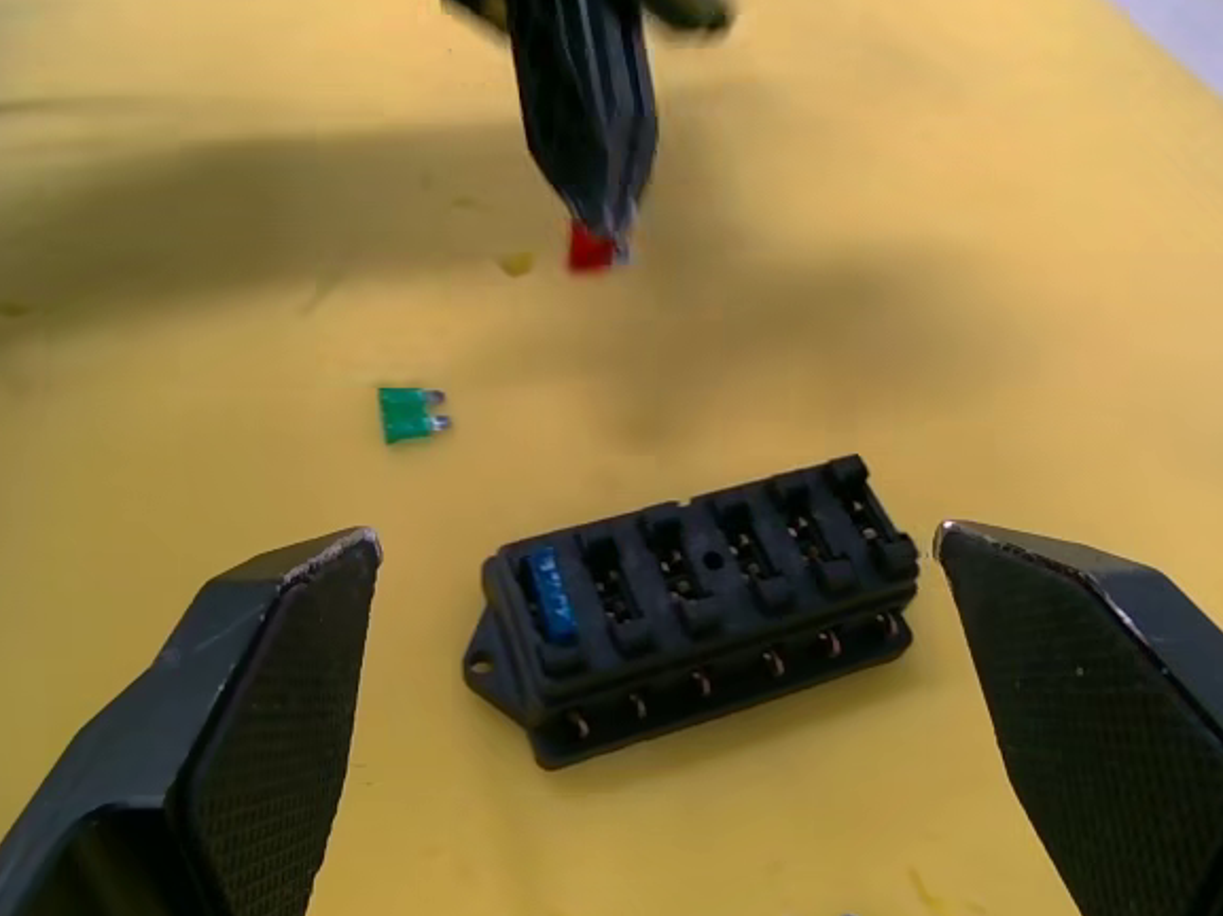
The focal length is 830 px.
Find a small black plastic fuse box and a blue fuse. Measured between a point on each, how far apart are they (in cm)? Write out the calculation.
Small black plastic fuse box: at (651, 622), depth ≈ 18.1 cm
Blue fuse: at (556, 611), depth ≈ 17.8 cm
Offset across the image ≈ 2.1 cm
Depth offset = 18.1 − 17.8 = 0.3 cm
Straight-line distance = √(offset across the image² + depth offset²) = √(2.1² + 0.3²) = 2.1 cm
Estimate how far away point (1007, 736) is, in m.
0.09
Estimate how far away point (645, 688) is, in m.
0.18
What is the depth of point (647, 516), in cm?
19.2
